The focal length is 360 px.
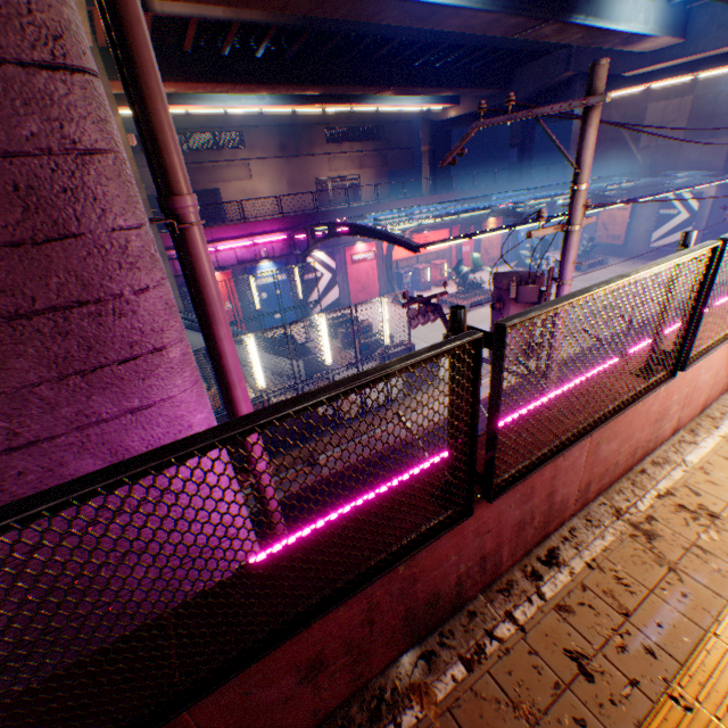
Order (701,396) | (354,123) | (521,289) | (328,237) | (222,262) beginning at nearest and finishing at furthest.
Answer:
1. (701,396)
2. (521,289)
3. (328,237)
4. (222,262)
5. (354,123)

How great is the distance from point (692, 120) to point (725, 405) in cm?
3618

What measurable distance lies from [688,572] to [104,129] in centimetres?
503

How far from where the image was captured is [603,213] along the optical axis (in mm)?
33844

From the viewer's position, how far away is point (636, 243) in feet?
109

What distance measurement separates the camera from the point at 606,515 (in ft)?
10.8

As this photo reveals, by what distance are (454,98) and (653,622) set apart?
1548 inches

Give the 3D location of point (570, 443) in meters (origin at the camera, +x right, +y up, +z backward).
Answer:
(1.48, -0.57, -2.61)

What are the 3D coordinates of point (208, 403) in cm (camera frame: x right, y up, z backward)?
(-130, -33, -304)

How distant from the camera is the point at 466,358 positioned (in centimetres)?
172

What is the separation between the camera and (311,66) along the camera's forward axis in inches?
814

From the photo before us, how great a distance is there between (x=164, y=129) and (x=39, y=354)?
5.52ft

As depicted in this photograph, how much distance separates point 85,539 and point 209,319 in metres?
1.90

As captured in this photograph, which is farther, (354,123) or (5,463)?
(354,123)

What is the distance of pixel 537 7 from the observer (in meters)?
14.2

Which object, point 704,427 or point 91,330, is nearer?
point 91,330

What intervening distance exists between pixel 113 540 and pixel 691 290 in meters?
4.97

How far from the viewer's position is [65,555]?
2.69 meters

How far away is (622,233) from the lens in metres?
33.0

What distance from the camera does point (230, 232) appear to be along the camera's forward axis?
2212cm

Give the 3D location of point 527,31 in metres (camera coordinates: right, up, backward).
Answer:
(7.00, 14.28, -15.62)

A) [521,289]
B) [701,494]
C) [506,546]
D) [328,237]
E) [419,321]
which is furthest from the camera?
[328,237]
